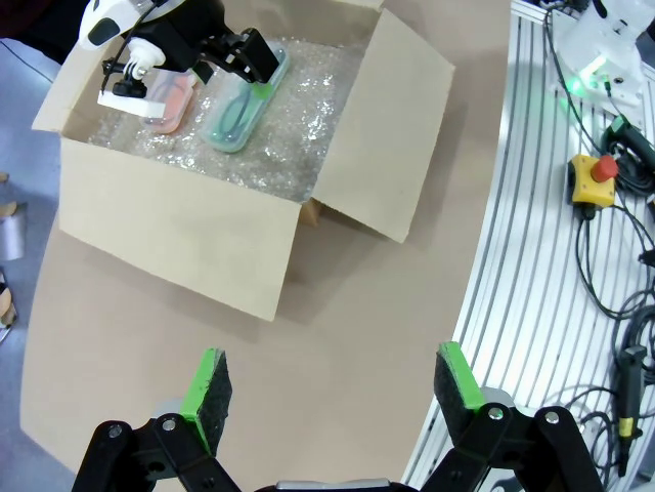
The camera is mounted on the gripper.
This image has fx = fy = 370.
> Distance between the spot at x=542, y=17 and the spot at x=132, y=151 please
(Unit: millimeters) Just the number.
847
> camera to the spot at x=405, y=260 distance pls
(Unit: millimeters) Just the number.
417
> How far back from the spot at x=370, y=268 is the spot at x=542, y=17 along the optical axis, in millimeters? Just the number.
183
